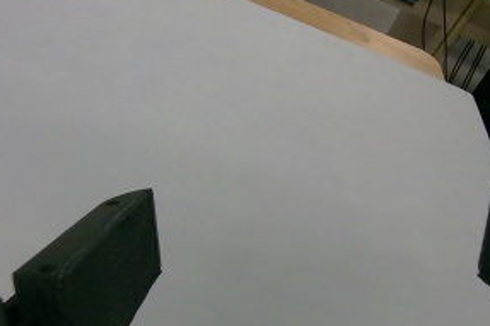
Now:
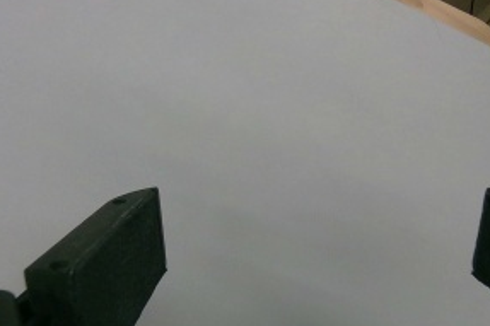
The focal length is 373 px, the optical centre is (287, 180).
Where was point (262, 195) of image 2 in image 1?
[217, 235]
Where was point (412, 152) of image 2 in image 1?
[361, 182]
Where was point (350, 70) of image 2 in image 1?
[300, 108]
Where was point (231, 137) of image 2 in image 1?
[186, 181]
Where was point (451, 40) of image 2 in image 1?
[395, 72]
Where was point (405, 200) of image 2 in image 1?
[356, 228]
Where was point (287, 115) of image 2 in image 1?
[241, 155]
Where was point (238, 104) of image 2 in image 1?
[192, 149]
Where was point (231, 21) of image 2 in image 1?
[184, 69]
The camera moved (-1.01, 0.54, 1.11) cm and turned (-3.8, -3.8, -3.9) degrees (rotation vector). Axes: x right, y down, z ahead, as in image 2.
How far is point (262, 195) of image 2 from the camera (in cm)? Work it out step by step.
In image 1: (217, 235)
Lens distortion: small
With the camera's turn undone = (217, 235) rotated by (3.8, 3.8, 3.9) degrees = (240, 206)
Parallax in x = 240 - 262 = -22 px
Pixels from centre = 240 - 287 = -47 px
Depth = (focal length * move right - pixels from centre * move ahead) / parallax = (373 * (-1.01) - (-47) * 1.11) / (-22) = (-376.73 - (-52.17)) / (-22) = -324.56 / (-22) = 14.8 cm
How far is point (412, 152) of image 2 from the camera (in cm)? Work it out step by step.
In image 1: (361, 182)
Lens distortion: small
With the camera's turn undone = (361, 182) rotated by (3.8, 3.8, 3.9) degrees = (388, 163)
Parallax in x = 388 - 412 = -24 px
Pixels from centre = 388 - 287 = 101 px
Depth = (focal length * move right - pixels from centre * move ahead) / parallax = (373 * (-1.01) - 101 * 1.11) / (-24) = (-376.73 - 112.11) / (-24) = -488.84 / (-24) = 20.4 cm
